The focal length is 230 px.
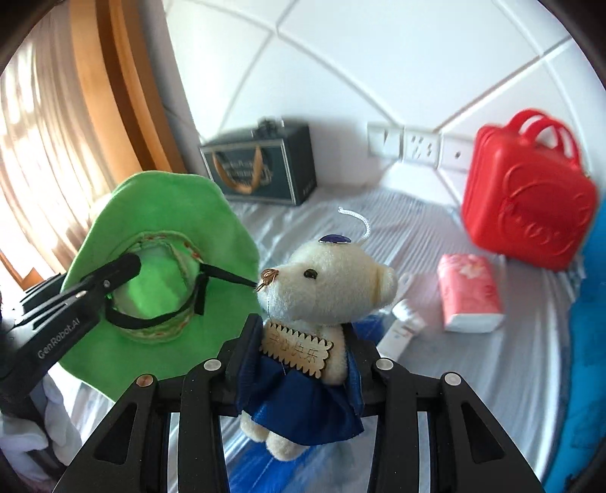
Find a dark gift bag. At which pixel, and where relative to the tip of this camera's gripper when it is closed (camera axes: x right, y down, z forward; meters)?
(261,167), offset (-0.084, -0.243, 0.371)

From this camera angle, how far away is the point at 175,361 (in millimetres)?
165

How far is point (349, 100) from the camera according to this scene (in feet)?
1.367

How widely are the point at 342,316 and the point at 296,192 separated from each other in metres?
0.470

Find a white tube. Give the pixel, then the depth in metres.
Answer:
[402,326], 0.277 metres

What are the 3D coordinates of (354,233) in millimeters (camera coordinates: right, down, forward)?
(112, -50, 456)

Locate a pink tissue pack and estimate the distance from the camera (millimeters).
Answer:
[470, 296], 256 millimeters

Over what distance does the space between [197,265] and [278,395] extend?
134 millimetres

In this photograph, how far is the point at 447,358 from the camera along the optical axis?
254 millimetres

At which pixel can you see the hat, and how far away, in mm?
[163, 243], 157 mm

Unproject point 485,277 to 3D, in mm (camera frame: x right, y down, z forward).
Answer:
(279, 28, 267)

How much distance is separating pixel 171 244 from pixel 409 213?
47.9 centimetres

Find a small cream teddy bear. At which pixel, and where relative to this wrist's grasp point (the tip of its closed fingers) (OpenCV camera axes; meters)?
[326, 281], offset (0.010, -0.028, -0.038)

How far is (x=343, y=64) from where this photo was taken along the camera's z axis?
0.360m

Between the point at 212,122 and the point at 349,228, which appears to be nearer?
the point at 349,228

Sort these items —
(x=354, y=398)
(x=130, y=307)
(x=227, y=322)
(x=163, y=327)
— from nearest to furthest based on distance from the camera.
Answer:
1. (x=354, y=398)
2. (x=130, y=307)
3. (x=163, y=327)
4. (x=227, y=322)

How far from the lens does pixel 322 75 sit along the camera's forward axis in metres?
0.396

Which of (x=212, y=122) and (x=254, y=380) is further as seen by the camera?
(x=212, y=122)

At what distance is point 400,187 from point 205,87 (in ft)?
2.006

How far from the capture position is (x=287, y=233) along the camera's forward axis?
487mm

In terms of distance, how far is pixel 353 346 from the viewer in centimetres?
8.8

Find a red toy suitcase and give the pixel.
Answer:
[527, 205]

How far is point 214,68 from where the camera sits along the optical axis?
45.3 centimetres
